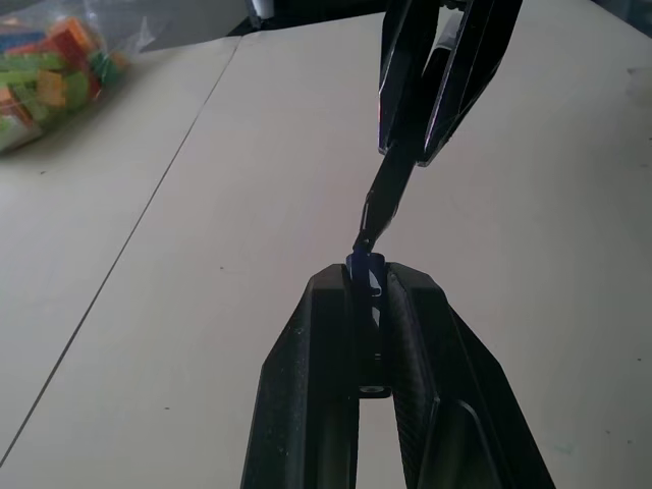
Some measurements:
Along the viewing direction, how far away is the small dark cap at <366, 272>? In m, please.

0.095 m

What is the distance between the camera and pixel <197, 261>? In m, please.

0.219 m

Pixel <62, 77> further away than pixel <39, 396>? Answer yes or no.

Yes

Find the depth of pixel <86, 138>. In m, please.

0.357 m

